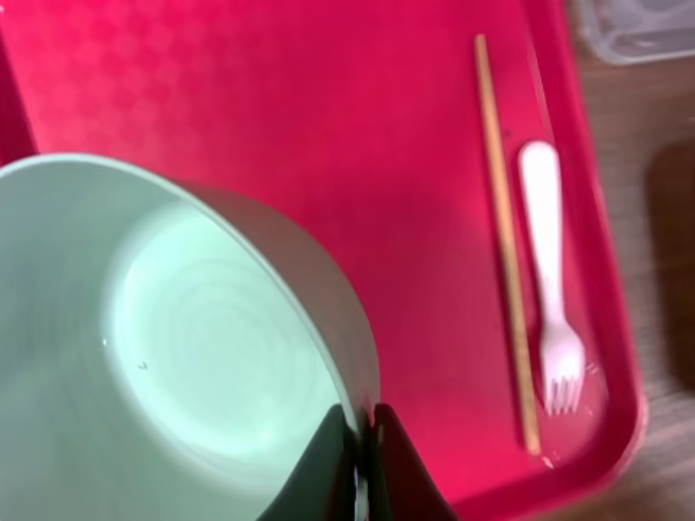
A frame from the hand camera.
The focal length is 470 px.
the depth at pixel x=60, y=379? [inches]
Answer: 6.4 inches.
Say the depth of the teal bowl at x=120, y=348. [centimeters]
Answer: 17.1 centimeters.
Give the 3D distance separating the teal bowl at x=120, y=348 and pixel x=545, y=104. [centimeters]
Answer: 24.4 centimeters.
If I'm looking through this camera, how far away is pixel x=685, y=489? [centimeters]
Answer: 28.4 centimeters.
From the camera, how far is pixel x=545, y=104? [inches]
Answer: 10.3 inches.
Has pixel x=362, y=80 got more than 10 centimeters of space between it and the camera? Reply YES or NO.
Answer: YES.
